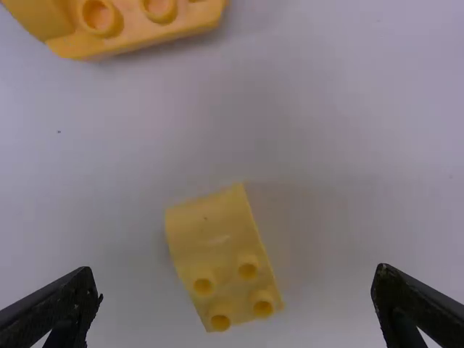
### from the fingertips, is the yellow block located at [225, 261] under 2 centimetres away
Yes

